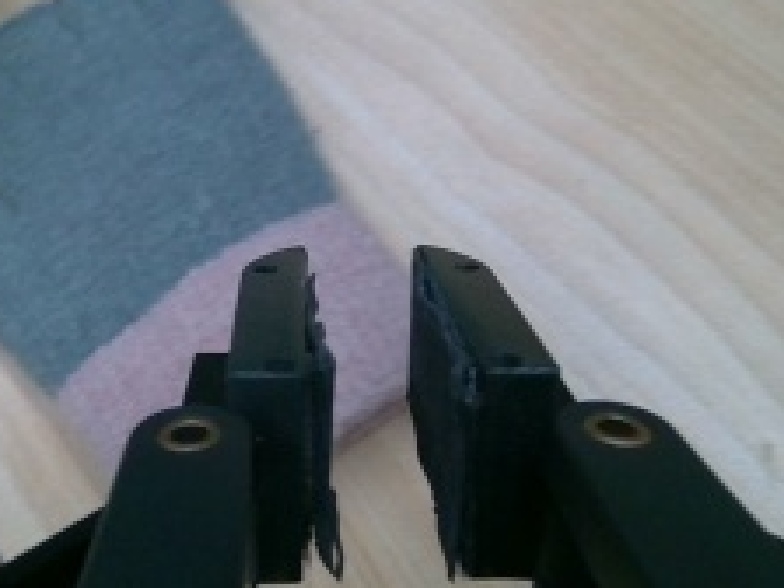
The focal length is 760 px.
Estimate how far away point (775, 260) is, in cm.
18.6
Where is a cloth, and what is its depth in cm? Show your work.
Location: (113, 110)
Edges: (2, 341), (311, 142)
Apparent span = √((311 - 2)² + (341 - 142)²) = 368 px
Physical span ≈ 9.2 cm
Distance from the camera = focal length × physical span / apparent span = 760 × 9.2 / 368 = 19.0 cm
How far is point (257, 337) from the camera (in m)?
0.082
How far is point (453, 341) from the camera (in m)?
0.083
